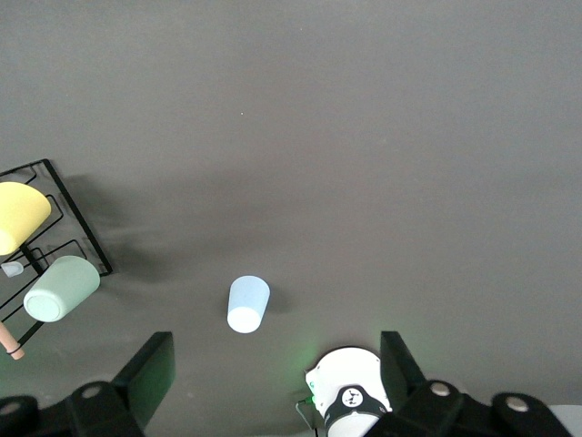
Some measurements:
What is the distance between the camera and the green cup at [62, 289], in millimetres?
I'd say 504mm.
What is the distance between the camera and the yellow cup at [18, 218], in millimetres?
I'd say 477mm.
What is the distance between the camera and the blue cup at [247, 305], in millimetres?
I'd say 596mm.
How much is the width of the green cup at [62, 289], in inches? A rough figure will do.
Approximately 3in.
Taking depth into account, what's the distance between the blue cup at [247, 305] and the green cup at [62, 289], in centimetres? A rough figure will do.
They're about 28cm apart.
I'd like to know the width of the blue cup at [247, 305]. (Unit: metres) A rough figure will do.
Best guess: 0.07m.
